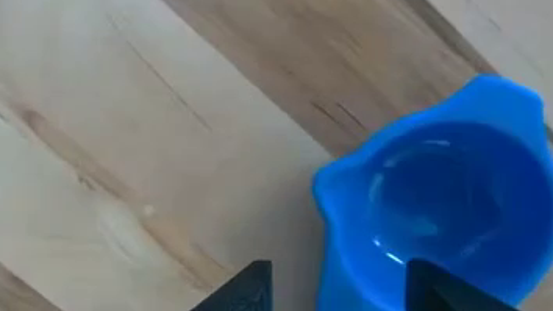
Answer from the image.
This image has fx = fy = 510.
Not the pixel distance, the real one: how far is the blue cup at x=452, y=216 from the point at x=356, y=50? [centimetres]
~4.9 cm
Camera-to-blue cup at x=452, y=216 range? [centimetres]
~12.9 cm
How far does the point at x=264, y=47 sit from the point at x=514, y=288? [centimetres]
~8.4 cm
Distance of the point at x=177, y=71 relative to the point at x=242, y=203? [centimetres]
~3.9 cm
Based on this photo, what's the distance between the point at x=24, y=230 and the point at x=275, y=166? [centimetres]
~7.4 cm
